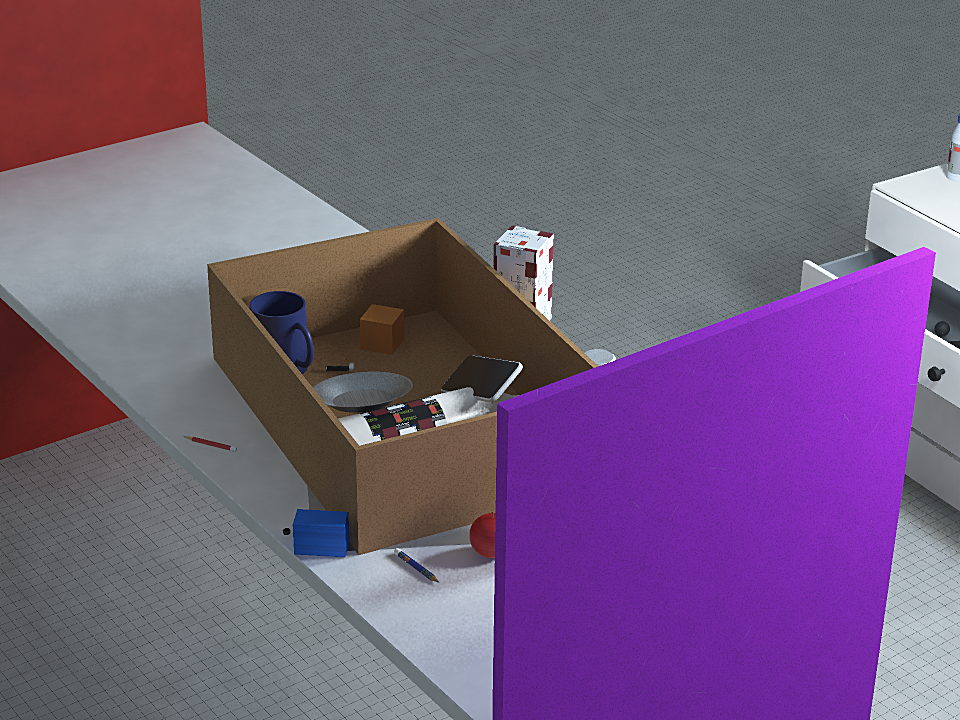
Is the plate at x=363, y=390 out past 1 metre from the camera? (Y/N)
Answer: Y
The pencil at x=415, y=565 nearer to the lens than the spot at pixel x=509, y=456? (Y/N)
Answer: N
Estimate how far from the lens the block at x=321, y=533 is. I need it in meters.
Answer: ~2.61 metres
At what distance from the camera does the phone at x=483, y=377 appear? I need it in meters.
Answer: ~2.85 metres
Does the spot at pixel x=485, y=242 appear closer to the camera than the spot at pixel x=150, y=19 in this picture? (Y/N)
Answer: N
